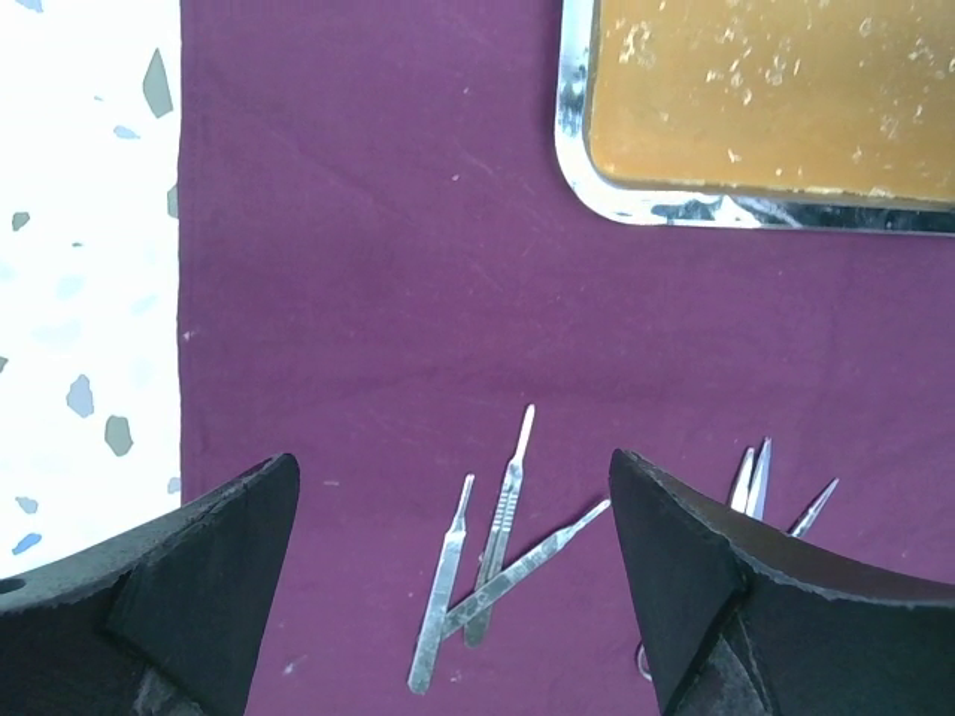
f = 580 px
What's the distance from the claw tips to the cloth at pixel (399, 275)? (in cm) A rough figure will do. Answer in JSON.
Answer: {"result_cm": 13}
